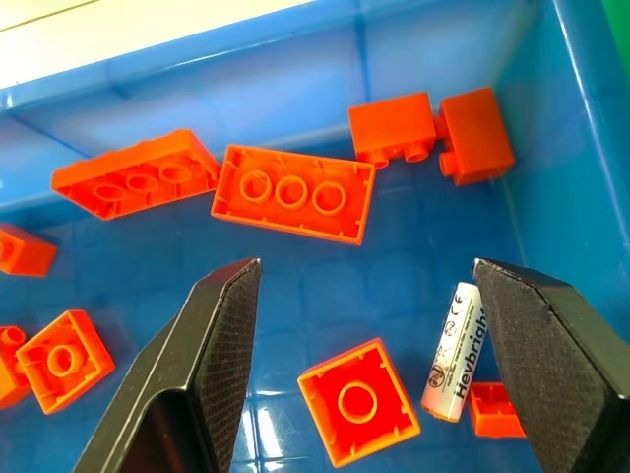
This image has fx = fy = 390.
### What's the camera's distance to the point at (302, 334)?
around 6.3 inches

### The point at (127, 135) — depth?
around 6.1 inches

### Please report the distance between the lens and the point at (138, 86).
around 5.1 inches

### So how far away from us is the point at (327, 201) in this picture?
around 6.0 inches

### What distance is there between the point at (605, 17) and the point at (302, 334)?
around 5.5 inches

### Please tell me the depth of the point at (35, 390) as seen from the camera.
around 6.5 inches

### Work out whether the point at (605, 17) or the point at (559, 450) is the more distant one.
the point at (605, 17)

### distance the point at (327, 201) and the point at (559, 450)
around 4.2 inches

